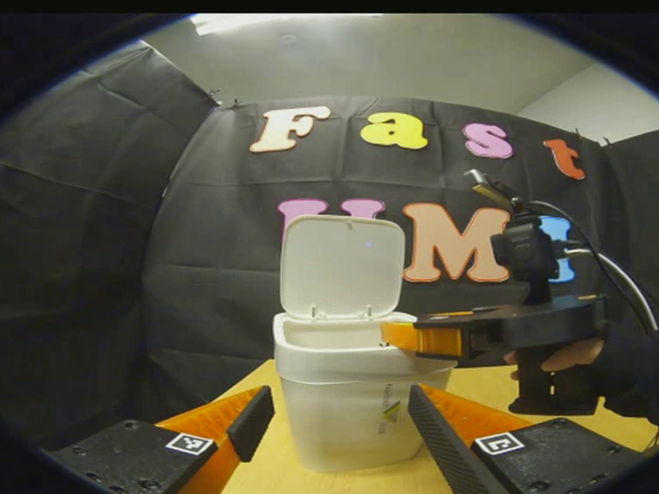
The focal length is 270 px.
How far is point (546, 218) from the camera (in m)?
0.70
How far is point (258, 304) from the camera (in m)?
0.77
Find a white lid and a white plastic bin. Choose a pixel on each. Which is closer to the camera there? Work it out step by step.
White lid: at (342, 254), depth ≈ 41.9 cm
White plastic bin: at (347, 377), depth ≈ 23.6 cm
Depths: 23.6 < 41.9
Answer: white plastic bin
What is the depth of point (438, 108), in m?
0.83
